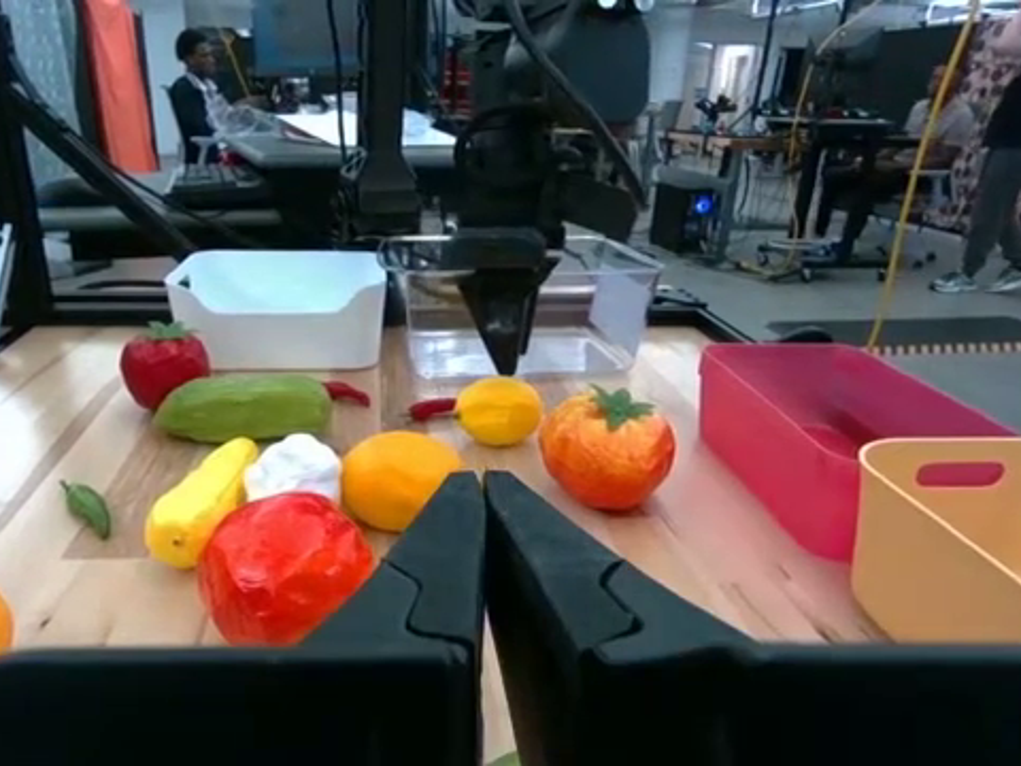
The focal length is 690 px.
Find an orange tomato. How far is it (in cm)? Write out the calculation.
Location: (607, 439)
Opposite edges: (562, 403), (652, 493)
Span in pixels = sqrt((652 - 562)^2 + (493 - 403)^2) = 127 px
Real span ≈ 7.5 cm
Depth = focal length * real span / span in pixels = 690 * 7.5 / 127 = 40.7 cm
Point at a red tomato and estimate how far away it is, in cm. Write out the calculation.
Location: (162, 362)
Opposite edges: (127, 385), (197, 337)
Span in pixels = sqrt((197 - 127)^2 + (385 - 337)^2) = 85 px
Real span ≈ 6.2 cm
Depth = focal length * real span / span in pixels = 690 * 6.2 / 85 = 50.3 cm
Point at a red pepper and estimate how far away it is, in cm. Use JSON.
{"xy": [356, 396], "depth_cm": 56.4}
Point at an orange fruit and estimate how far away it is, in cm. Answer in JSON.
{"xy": [398, 464], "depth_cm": 38.4}
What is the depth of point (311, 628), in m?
0.279
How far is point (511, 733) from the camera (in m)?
0.276
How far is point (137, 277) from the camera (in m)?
0.921
